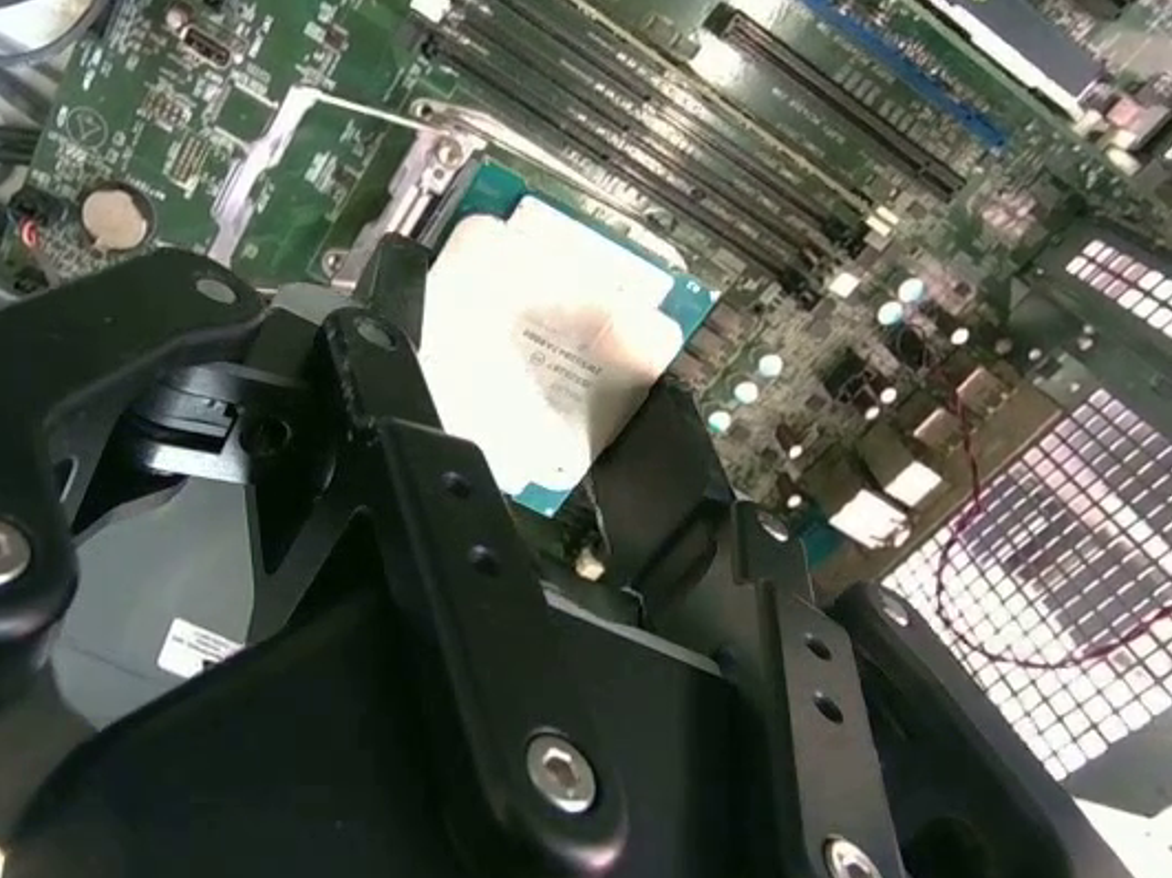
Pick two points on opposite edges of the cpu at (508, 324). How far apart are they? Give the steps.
Real size ≈ 4.3 cm
Edge pixels: (433, 267), (630, 416)
Apparent size = sqrt((630 - 433)^2 + (416 - 267)^2) = 247 px
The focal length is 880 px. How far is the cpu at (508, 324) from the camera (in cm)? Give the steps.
Distance from the camera = focal length * real size / apparent size = 880 * 4.3 / 247 = 15.3 cm
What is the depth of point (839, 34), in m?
0.248
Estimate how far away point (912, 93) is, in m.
0.257
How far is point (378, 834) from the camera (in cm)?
6.0
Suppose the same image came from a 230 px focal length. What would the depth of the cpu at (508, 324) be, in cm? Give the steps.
Distance from the camera = focal length * real size / apparent size = 230 * 4.3 / 247 = 4.0 cm
